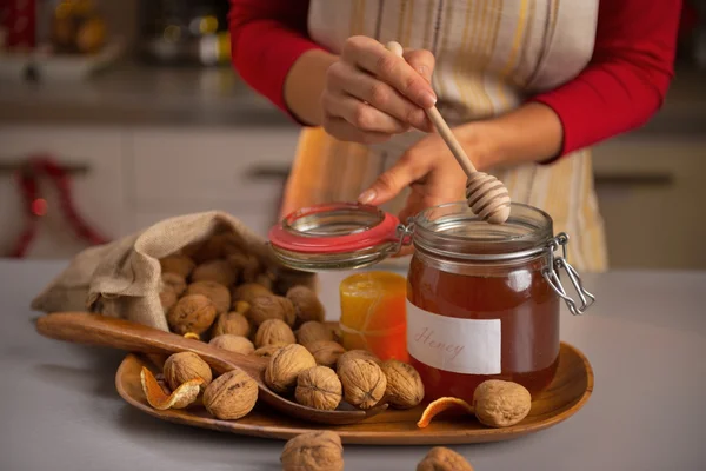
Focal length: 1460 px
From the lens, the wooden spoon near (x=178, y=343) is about 115.5 cm away.
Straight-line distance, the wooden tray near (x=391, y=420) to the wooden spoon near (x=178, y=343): 18.4 cm.
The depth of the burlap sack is 121.3 cm.
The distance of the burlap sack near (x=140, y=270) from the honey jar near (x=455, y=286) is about 28.2 cm.
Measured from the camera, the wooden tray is 110.1 cm away.
